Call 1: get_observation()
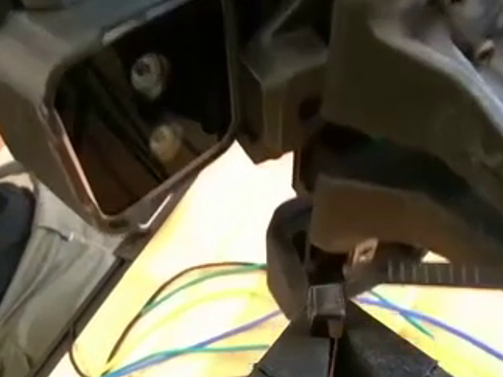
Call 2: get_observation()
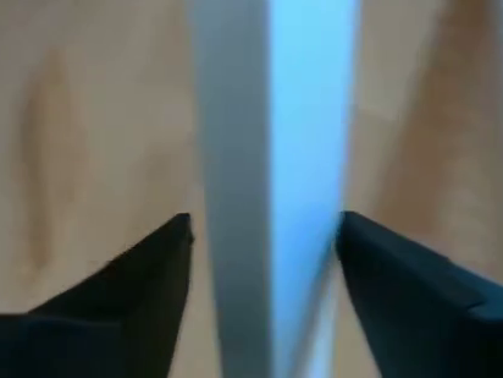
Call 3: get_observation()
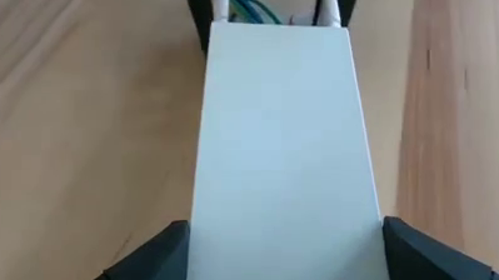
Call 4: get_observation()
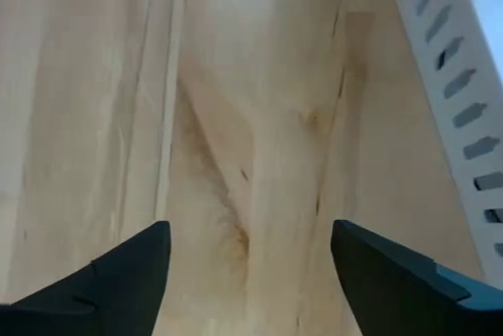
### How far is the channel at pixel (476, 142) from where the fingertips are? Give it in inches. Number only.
4.2

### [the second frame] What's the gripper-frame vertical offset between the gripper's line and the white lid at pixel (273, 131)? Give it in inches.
1.4 up

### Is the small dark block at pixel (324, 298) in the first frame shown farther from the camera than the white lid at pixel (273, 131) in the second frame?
yes

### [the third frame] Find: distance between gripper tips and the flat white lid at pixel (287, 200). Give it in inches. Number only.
0.7

